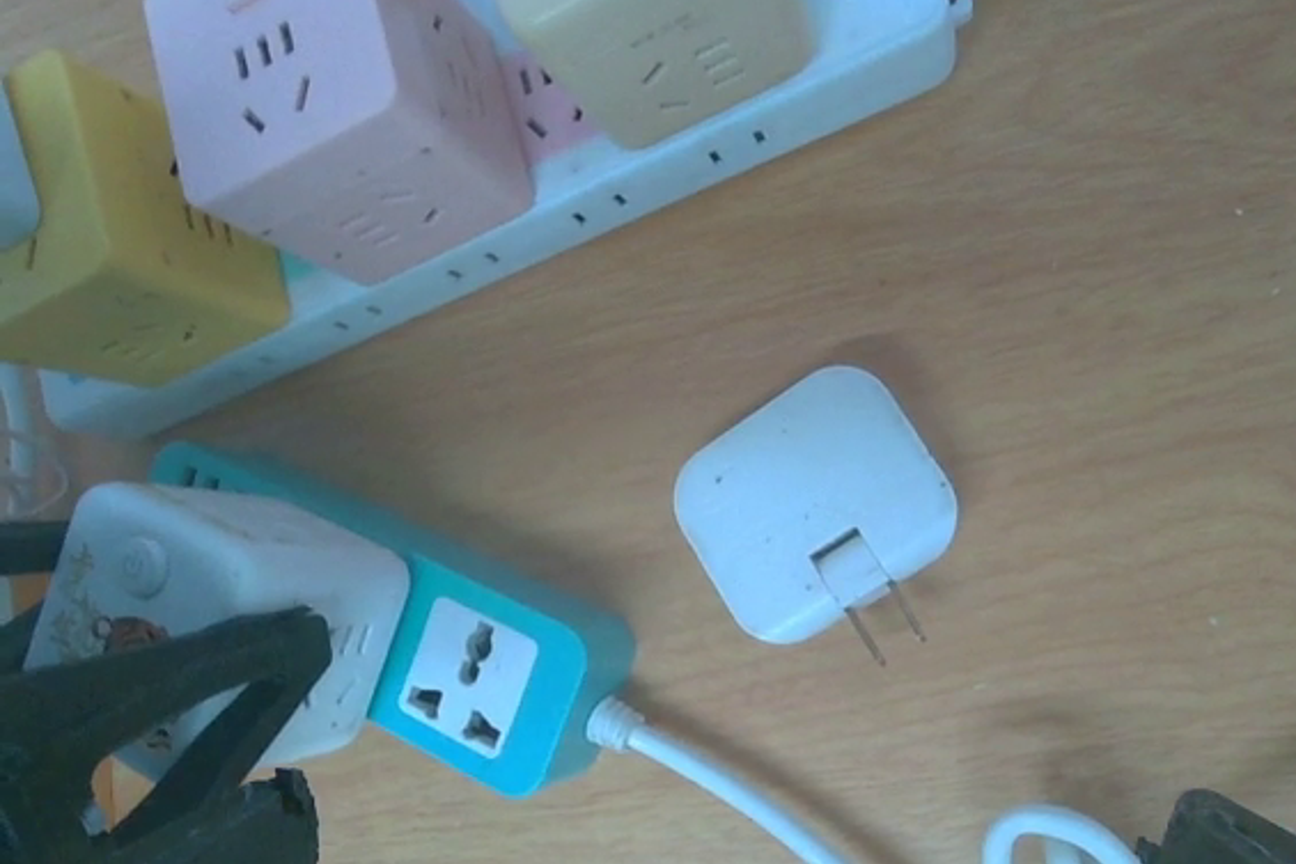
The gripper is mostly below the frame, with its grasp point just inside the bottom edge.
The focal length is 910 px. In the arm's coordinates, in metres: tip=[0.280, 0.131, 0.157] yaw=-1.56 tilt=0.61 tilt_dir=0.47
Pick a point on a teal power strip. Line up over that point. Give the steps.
Teal power strip: pixel (576, 658)
Where the gripper would land: (904, 694)
Error right in the picture ≈ -0.078 m
Error up in the picture ≈ 0.009 m
Picture right, in the arm's axes = (cos(yaw), sin(yaw)) = (cos(-1.56), sin(-1.56)) = (0.011, -1.000)
Picture up, in the arm's axes = (-sin(yaw), cos(yaw)) = (1.000, 0.011)
Move = error right × picture right + error up × picture up = -0.078 × (0.011, -1.000) + 0.009 × (1.000, 0.011) = (0.008, 0.078) m
Goal = tip + move = (0.280, 0.131) + (0.008, 0.078) = (0.288, 0.209) m
Distance to move = √(0.008² + 0.078²) = 0.078 m
Already lined up (within 0.02 m)? 0.078 ≥ 0.02, so no
